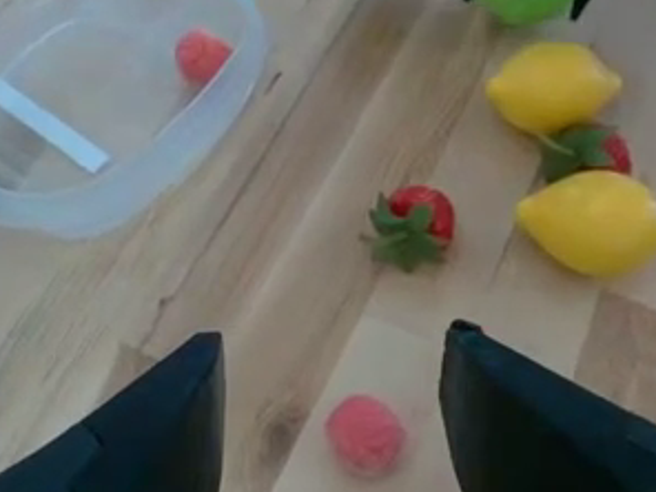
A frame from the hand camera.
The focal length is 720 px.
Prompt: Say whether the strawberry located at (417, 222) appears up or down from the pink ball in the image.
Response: Up.

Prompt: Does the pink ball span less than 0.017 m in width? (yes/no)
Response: No.

